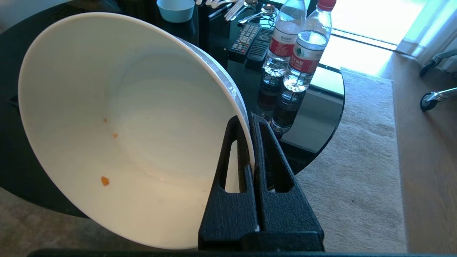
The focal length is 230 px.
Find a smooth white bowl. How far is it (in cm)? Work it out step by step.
Position in the image: (176, 13)
Edge pixels: (159, 11), (192, 11)
Span in the image = 192 − 159 = 33 px
Real span ≈ 10.5 cm
Distance = focal length × real span ÷ span in the image = 230 × 10.5 ÷ 33 = 73.2 cm
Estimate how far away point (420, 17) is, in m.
1.426
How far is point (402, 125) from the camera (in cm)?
114.9
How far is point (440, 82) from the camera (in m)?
1.410
